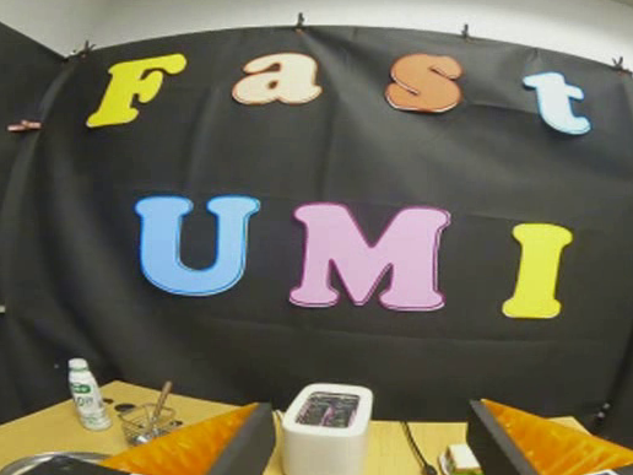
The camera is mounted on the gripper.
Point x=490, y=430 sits 101 millimetres from the camera.
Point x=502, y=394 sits 751 millimetres from the camera.
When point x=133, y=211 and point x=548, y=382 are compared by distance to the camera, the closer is point x=548, y=382.
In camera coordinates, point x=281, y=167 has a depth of 882 millimetres.
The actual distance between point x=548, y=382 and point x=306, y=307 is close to 657 millimetres.
